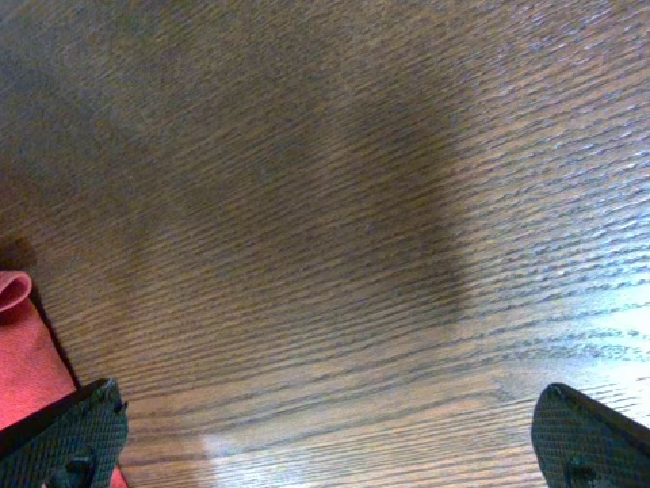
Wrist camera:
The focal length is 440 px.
Operator: What's the depth to the point at (421,67)? A rough figure will do. Don't use digits.
Robot: Eleven centimetres.
Operator: What's the depth to the table at (373,202)? A rough figure will do. Don't use digits.
Robot: Twelve centimetres.
Operator: What's the depth to the point at (244,404)? A rough figure will do. Don't use digits.
Robot: Sixteen centimetres.
Operator: What's the depth to the point at (266,214)? A rough figure will do. Don't use digits.
Robot: Fourteen centimetres.
Operator: What's the depth to the point at (19,240)? A rough figure will do. Don't use digits.
Robot: Seventeen centimetres.
